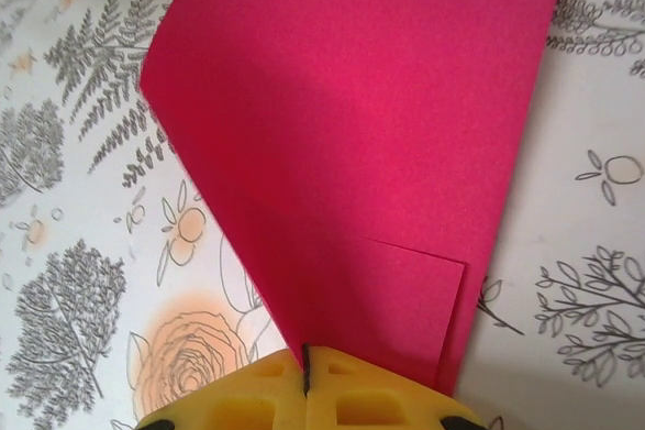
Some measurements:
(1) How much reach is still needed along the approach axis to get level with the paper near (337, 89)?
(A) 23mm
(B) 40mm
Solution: (B) 40mm
